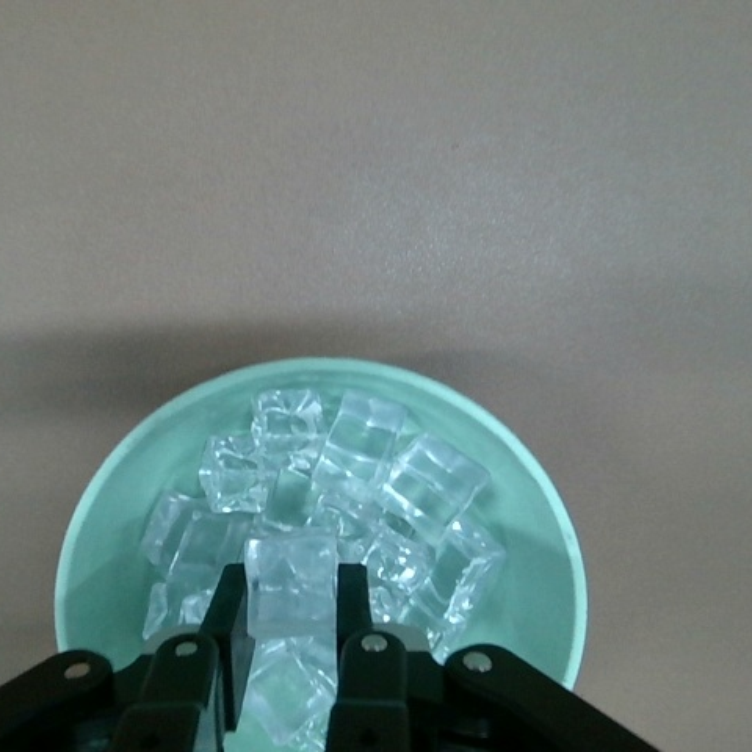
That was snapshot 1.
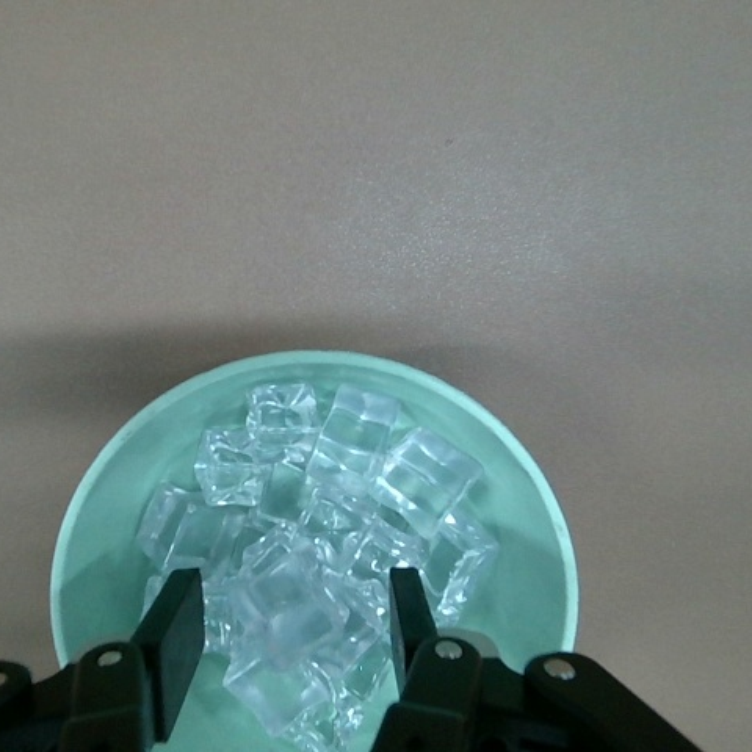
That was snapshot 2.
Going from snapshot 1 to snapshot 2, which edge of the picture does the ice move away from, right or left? left
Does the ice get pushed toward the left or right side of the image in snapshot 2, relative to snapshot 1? right
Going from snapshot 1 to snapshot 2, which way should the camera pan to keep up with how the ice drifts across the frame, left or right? right
